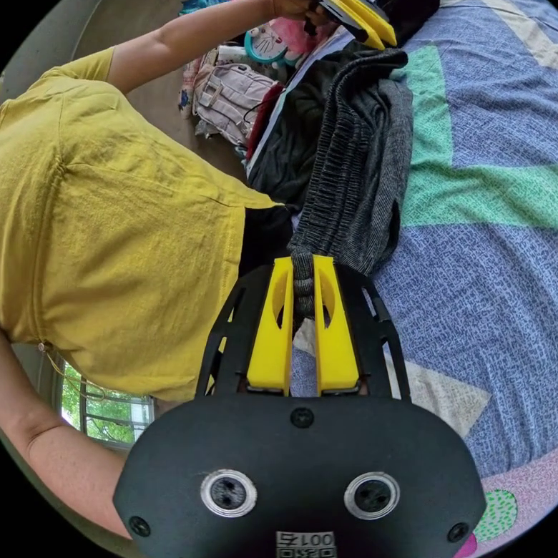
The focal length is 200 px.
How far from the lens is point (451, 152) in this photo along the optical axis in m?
0.104

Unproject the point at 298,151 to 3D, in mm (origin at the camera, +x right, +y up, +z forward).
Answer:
(29, 212, 293)

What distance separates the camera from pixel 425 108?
0.119 metres

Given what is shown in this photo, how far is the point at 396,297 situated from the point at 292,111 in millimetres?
328

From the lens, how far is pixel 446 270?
0.116 meters

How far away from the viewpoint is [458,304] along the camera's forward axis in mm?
104

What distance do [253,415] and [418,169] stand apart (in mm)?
207

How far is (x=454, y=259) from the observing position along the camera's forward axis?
0.110 meters

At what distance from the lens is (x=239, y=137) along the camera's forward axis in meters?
0.826

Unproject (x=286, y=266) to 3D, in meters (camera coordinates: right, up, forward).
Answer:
(0.004, 0.007, 0.109)

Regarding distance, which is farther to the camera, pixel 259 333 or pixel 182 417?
pixel 259 333

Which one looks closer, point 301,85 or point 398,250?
point 398,250

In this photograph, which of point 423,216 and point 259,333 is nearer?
point 259,333

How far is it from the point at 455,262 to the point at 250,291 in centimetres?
14.2

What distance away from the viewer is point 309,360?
0.259 metres

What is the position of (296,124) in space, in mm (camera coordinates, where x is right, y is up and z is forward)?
(24, 257, 273)

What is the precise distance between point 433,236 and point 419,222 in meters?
0.019

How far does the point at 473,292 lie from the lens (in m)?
0.096

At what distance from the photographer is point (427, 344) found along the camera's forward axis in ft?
0.397

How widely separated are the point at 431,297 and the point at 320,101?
0.992ft

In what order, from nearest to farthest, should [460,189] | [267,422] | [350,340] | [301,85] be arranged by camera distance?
[267,422], [350,340], [460,189], [301,85]

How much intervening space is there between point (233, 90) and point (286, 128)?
73.8 cm

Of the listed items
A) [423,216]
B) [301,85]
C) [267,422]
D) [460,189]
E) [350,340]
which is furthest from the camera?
[301,85]
